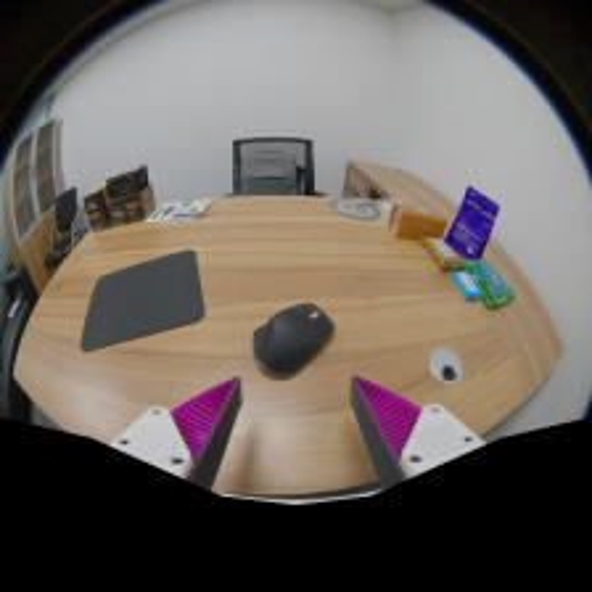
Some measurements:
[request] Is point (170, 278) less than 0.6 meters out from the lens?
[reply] yes
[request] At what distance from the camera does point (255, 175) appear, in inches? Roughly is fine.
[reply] about 39 inches
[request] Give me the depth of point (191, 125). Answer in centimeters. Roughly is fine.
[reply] about 126 centimeters
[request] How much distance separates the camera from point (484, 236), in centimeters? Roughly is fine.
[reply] about 44 centimeters
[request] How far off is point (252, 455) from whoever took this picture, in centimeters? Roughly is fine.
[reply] about 20 centimeters
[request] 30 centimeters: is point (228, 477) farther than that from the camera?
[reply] no
